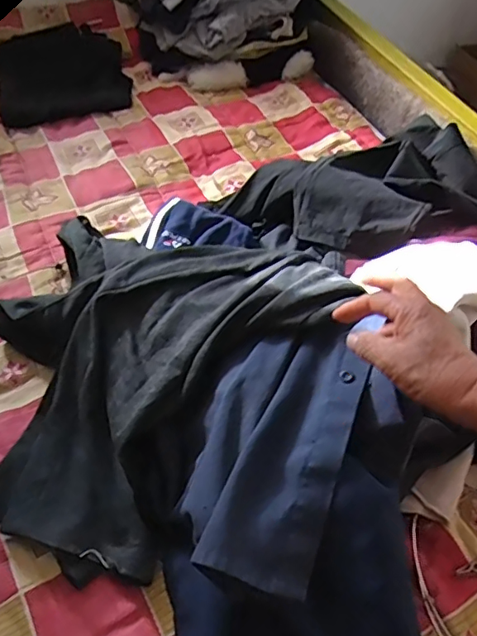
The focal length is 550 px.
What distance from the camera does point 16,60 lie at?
1.078 metres

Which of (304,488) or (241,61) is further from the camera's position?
(241,61)

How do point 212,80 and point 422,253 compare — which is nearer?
point 422,253

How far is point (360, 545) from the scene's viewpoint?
18.04 inches

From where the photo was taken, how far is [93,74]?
109.3cm

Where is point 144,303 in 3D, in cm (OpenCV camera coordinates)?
(-11.0, -1.6, 63.5)

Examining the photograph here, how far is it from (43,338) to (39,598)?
285mm

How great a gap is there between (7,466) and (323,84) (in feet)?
3.148

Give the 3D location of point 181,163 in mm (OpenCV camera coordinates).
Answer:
(-96, -260, 927)

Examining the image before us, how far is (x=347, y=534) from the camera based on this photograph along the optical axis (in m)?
0.462

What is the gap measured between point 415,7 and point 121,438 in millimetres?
1471

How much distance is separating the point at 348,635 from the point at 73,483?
0.299 metres

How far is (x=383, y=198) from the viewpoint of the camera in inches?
30.45

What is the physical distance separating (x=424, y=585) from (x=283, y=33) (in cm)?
103.5

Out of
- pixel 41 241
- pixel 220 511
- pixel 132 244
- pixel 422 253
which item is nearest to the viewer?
pixel 220 511

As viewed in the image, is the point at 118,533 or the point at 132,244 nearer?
the point at 118,533

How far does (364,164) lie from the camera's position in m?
0.828

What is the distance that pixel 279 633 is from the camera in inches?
17.71

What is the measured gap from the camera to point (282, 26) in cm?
110.9

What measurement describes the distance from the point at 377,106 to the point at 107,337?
0.713 metres

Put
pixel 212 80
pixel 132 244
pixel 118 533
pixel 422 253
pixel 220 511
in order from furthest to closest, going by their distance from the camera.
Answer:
1. pixel 212 80
2. pixel 132 244
3. pixel 422 253
4. pixel 118 533
5. pixel 220 511

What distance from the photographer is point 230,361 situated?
0.567 metres

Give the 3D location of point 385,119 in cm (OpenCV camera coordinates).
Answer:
(27.1, -36.5, 101.5)
